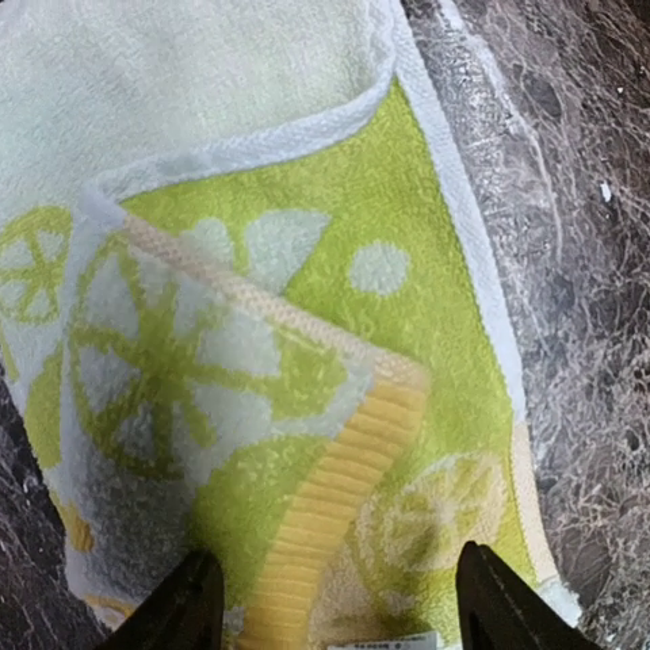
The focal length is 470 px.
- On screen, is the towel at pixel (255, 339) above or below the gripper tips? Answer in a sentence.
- In the frame, the towel at pixel (255, 339) is above the gripper tips.
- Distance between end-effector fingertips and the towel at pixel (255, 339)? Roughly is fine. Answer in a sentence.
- Measured at the fingertips, my distance to the towel at pixel (255, 339) is 0.05 meters.
